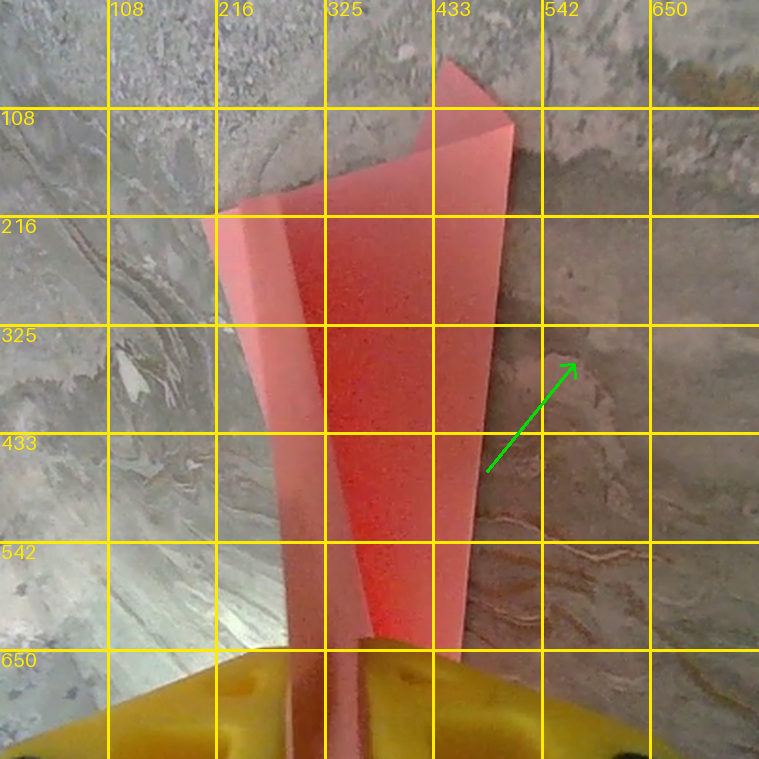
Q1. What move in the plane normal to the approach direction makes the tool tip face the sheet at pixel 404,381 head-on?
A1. Just 1.1 centimeters right and 2.9 centimeters up.

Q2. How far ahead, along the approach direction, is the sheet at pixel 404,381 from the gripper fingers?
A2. 2.8 centimeters in the pointing direction.

